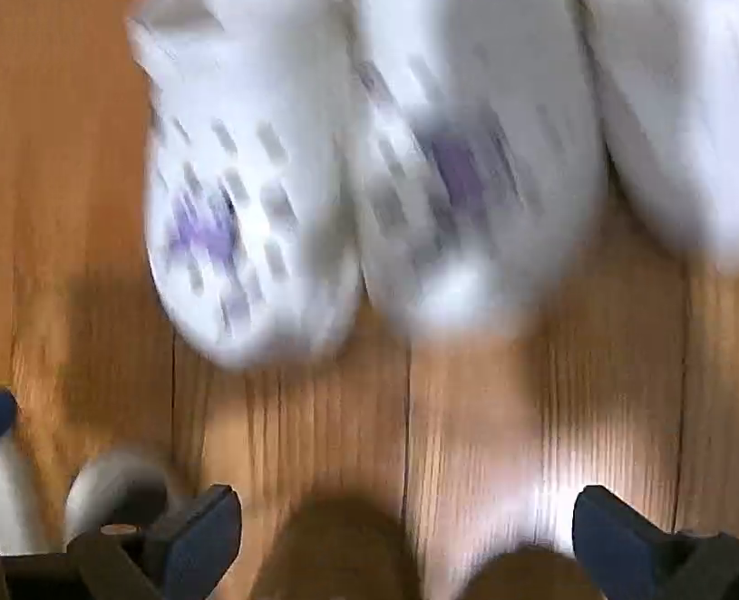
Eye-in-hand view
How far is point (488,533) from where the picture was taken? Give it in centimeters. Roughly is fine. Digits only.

32

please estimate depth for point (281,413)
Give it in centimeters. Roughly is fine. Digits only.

36

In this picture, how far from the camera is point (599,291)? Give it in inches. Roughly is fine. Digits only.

12

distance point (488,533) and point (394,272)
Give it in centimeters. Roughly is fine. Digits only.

15

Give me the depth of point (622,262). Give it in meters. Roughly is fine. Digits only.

0.31

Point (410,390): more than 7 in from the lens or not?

Yes.

